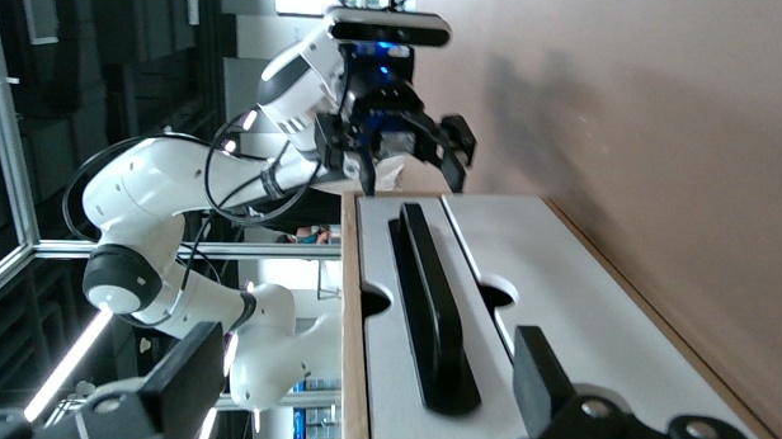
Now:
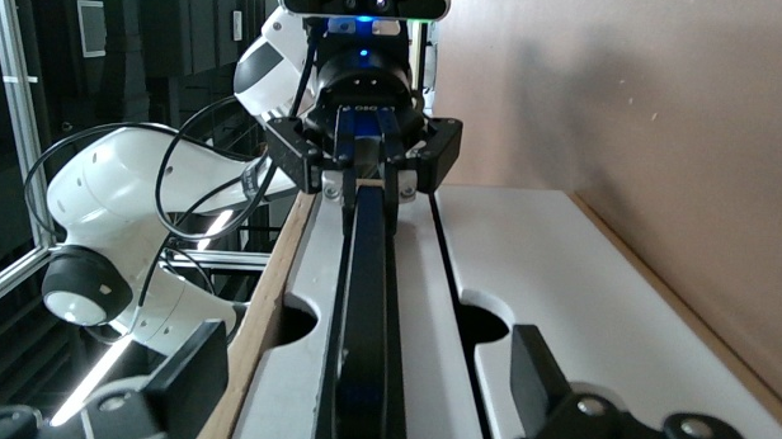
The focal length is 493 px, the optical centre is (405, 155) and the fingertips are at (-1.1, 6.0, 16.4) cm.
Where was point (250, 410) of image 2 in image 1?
[371, 353]
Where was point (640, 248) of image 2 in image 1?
[604, 248]
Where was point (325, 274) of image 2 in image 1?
[386, 267]
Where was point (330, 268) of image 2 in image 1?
[388, 262]
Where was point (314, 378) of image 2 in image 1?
[403, 335]
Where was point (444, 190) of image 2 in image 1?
[449, 194]
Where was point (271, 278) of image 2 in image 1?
[349, 271]
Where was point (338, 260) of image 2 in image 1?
[392, 257]
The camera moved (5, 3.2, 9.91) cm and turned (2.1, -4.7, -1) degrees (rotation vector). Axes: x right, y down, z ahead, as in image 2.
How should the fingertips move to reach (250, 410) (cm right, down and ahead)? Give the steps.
Same point in image 1: (371, 353)
Lens distortion: small
With the camera's turn undone = (371, 353) rotated by (-2.1, 4.7, 1) degrees = (408, 373)
Disparity in x = 408 − 250 = 158 px
Pixels from centre = 408 − 405 = 3 px
Depth = (focal length × move right − pixels from centre × move ahead) ÷ disparity = (493 × 5 − 3 × 9.91) ÷ 158 = (2465 − 29.73) ÷ 158 = 2435.27 ÷ 158 = 15.4 cm
Right of the camera = (x − centre x) × depth ÷ focal length = (250 − 405) × 15.4 ÷ 493 = -4.8 cm
Down from the camera = (y − centre y) × depth ÷ focal length = (410 − 155) × 15.4 ÷ 493 = 8.0 cm
Offset = (right, down, depth) − fingertips = (-4.8, 8.0, 15.4) − (-1.1, 6.0, 16.4) = (-3.7, 2.0, -1.0) cm
Between the fingers? no
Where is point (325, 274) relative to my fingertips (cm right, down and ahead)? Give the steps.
Same point in image 1: (386, 267)
Lens distortion: small
With the camera's turn undone = (386, 267) rotated by (-2.1, 4.7, 1) degrees = (424, 286)
Disparity in x = 424 − 325 = 99 px
Pixels from centre = 424 − 405 = 19 px
Depth = (focal length × move right − pixels from centre × move ahead) ÷ disparity = (493 × 5 − 19 × 9.91) ÷ 99 = (2465 − 188.29) ÷ 99 = 2276.71 ÷ 99 = 23.0 cm
Right of the camera = (x − centre x) × depth ÷ focal length = (325 − 405) × 23.0 ÷ 493 = -3.7 cm
Down from the camera = (y − centre y) × depth ÷ focal length = (274 − 155) × 23.0 ÷ 493 = 5.6 cm
Offset = (right, down, depth) − fingertips = (-3.7, 5.6, 23.0) − (-1.1, 6.0, 16.4) = (-2.6, -0.4, 6.6) cm
Between the fingers? no
